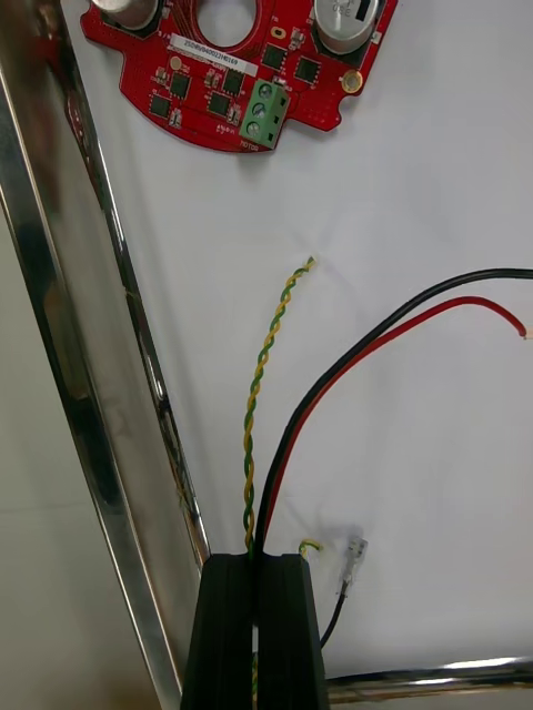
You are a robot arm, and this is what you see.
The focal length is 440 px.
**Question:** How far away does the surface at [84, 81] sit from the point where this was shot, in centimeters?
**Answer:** 14.0

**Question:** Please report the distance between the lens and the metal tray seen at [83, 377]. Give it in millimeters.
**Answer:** 134

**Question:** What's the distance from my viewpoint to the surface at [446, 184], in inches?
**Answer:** 5.4

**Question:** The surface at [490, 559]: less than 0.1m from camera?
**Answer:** no

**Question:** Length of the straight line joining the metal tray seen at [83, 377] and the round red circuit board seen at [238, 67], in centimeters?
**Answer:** 10.5

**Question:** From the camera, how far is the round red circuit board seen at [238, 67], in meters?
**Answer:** 0.131

